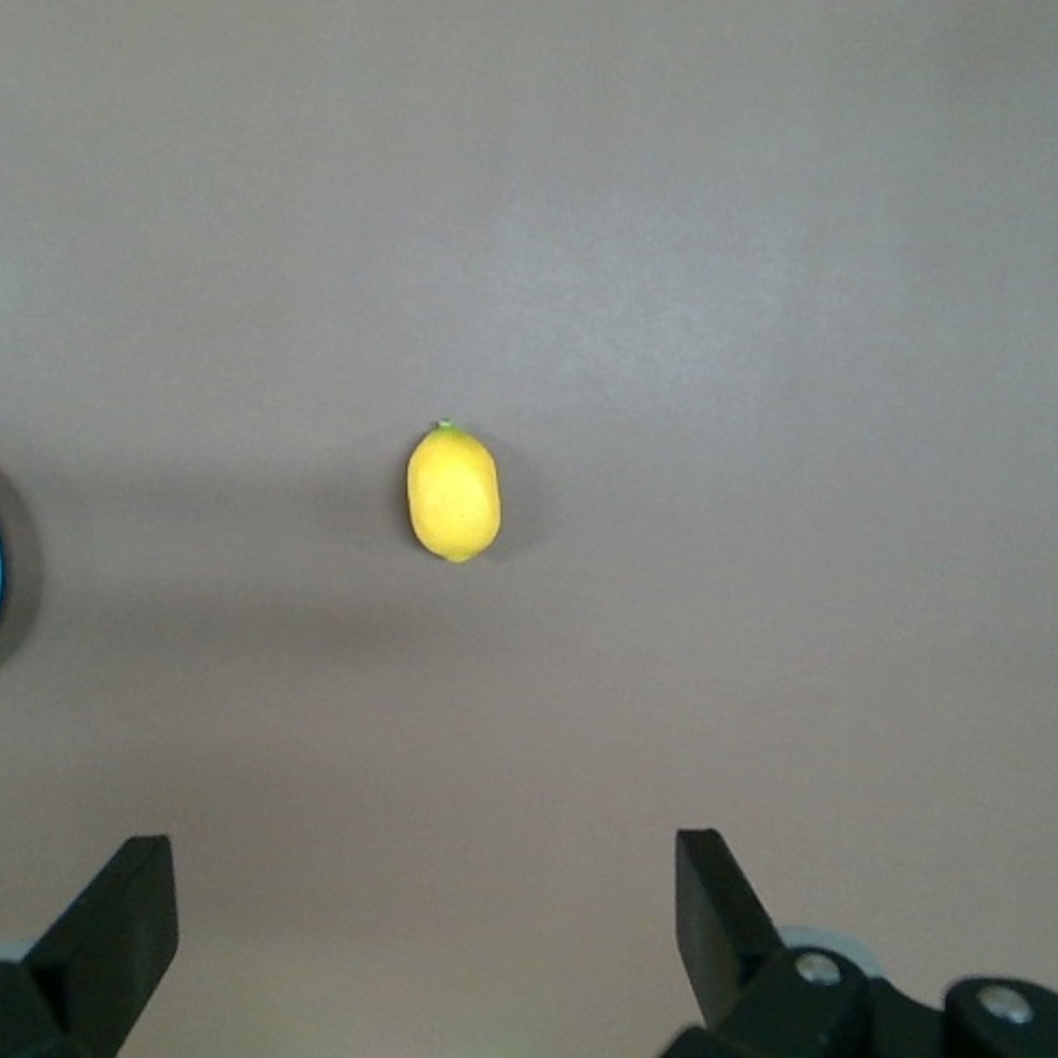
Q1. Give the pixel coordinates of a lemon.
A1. [455, 492]

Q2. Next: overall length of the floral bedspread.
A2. Floral bedspread not found.

